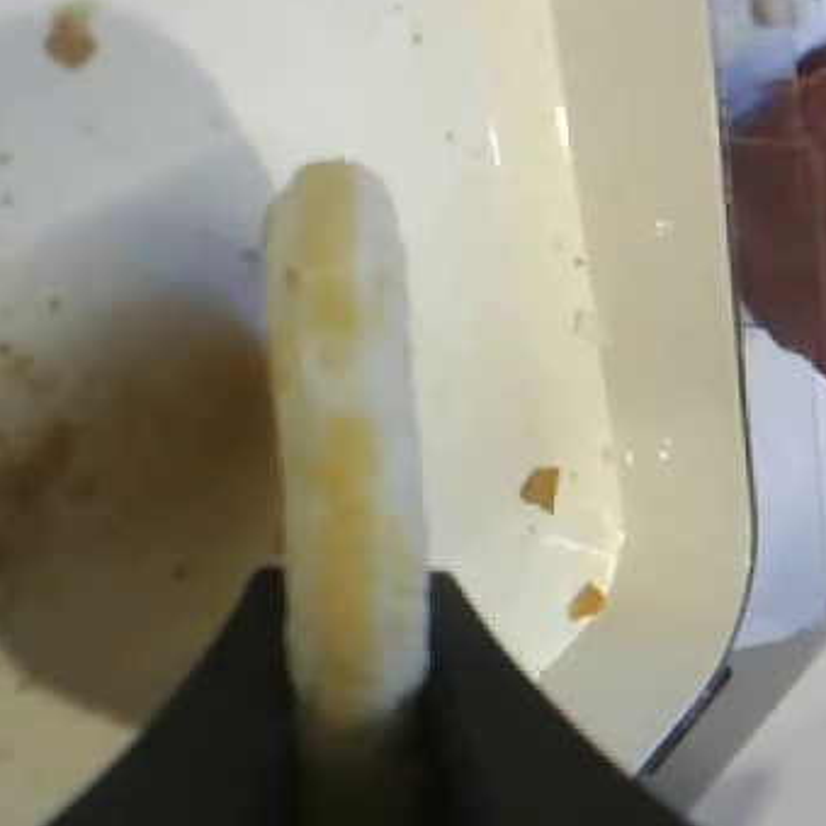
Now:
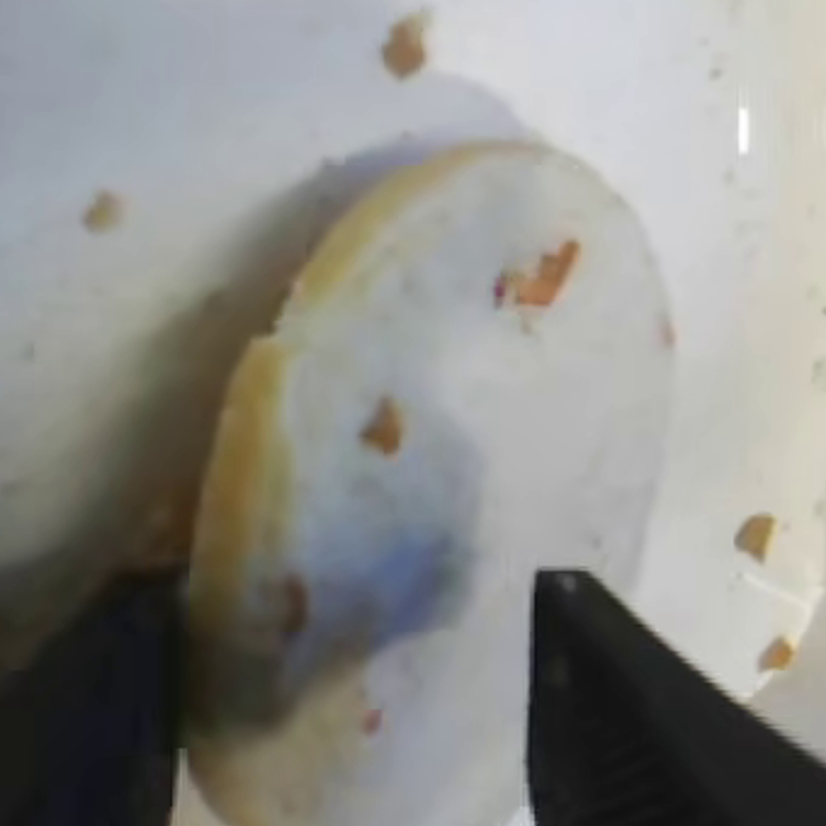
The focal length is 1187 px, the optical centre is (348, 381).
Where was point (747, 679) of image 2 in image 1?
[560, 632]
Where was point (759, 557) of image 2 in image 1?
[549, 508]
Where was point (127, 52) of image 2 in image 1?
out of view
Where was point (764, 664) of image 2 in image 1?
[576, 613]
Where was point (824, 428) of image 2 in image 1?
[599, 375]
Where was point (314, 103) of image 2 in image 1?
out of view
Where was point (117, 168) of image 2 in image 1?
out of view
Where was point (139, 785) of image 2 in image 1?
on the gripper
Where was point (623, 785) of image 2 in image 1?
on the gripper
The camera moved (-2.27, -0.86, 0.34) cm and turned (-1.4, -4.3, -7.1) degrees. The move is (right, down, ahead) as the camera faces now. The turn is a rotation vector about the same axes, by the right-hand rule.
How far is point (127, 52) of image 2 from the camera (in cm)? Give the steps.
Match in image 1: out of view, so can't triangulate
Depth by eye ≈ 11.5 cm
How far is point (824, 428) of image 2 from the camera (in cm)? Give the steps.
Match in image 1: (599, 375)
Lens distortion: small
Corrected for the turn = (599, 375) rotated by (1.4, 4.3, 7.1) degrees = (694, 383)
Shift in x = 694 - 824 = -130 px
Pixels from centre = 694 - 348 = 346 px
Depth = (focal length · move right - pixels from centre · move ahead) / shift = (1187 · (-2.27) - 346 · 0.34) / (-130) = (-2694.49 - 117.64) / (-130) = -2812.13 / (-130) = 21.6 cm
